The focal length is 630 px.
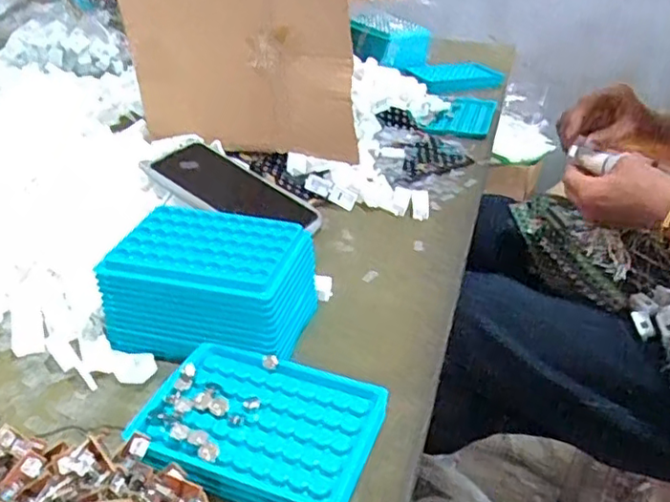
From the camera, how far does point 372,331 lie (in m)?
0.490

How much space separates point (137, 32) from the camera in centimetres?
66.3

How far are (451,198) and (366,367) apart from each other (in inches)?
10.95

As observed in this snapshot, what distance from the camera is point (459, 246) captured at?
1.931 ft

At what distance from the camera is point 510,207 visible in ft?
2.541

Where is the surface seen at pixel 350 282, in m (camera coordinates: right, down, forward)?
(0.013, 0.027, 0.539)

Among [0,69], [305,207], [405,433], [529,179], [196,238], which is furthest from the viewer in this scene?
[529,179]

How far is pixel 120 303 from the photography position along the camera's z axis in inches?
17.40

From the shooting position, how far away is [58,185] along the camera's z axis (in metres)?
0.628

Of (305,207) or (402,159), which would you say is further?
(402,159)

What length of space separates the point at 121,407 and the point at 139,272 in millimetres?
90

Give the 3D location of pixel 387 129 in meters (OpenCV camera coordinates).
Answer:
(0.066, -0.154, 0.794)

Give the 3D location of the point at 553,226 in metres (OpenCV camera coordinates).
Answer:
(0.251, -0.028, 0.722)

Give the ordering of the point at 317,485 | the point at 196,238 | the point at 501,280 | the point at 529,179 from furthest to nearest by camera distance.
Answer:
the point at 529,179, the point at 501,280, the point at 196,238, the point at 317,485

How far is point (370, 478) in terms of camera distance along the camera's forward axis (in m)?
0.365

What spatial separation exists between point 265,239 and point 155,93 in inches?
12.64

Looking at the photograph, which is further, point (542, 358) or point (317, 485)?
point (542, 358)

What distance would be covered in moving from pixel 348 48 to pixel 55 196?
314 mm

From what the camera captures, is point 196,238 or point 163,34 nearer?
point 196,238

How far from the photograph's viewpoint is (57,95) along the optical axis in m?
0.862

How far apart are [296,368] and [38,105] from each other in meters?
0.614

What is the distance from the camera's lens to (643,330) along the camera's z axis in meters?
0.612

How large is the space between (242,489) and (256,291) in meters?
0.124
